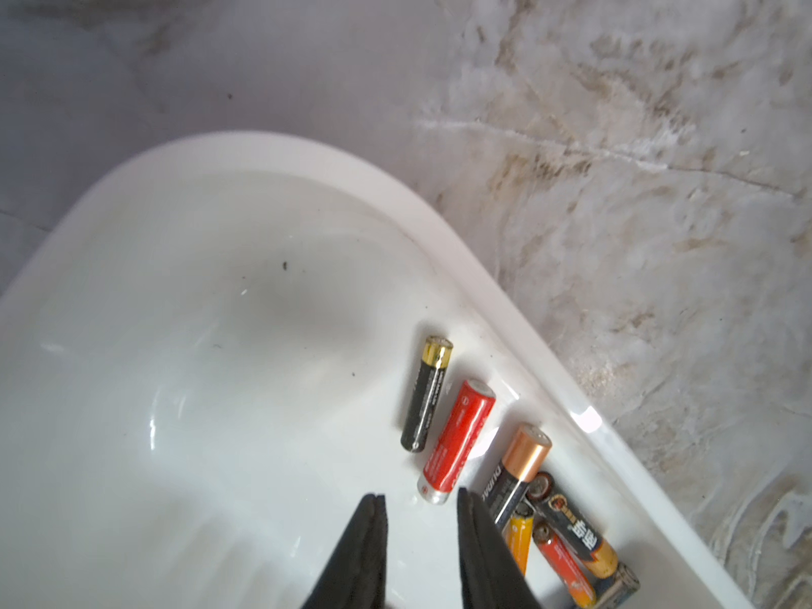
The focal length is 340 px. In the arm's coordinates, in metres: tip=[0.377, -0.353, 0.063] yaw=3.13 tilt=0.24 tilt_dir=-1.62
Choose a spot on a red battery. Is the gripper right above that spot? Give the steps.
Red battery: pixel (456, 439)
Where the gripper would land: (423, 426)
Error right in the image ~ 0.013 m
Error up in the image ~ -0.005 m
Image right, in the arm's axes = (cos(yaw), sin(yaw)) = (cos(3.13), sin(3.13)) = (-1.000, 0.012)
Image up, in the arm's axes = (-sin(yaw), cos(yaw)) = (-0.012, -1.000)
Move = error right * image right + error up * image up = 0.013 * (-1.000, 0.012) + (-0.005) * (-0.012, -1.000) = (-0.013, 0.005) m
New position = tip + move = (0.377, -0.353) + (-0.013, 0.005) = (0.364, -0.348) m
Distance to move = sqrt((-0.013)**2 + 0.005**2) = 0.014 m
Lined up (within 0.02 m)? 0.014 < 0.02, so yes
